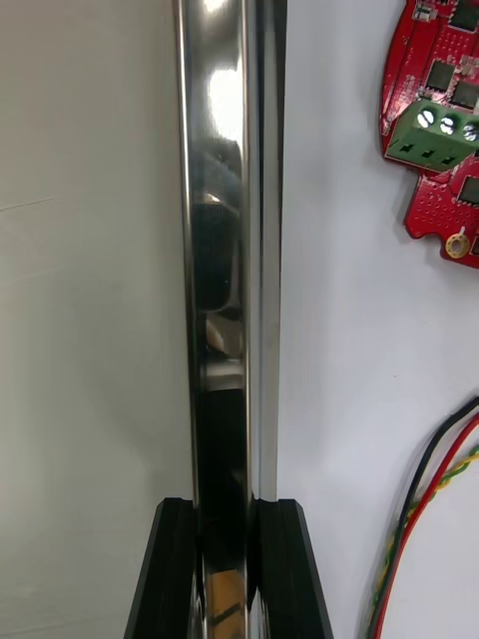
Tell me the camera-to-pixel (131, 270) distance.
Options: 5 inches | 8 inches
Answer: 5 inches
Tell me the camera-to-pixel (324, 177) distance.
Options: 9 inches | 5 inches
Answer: 5 inches
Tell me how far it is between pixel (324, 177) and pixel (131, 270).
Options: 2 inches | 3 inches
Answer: 3 inches
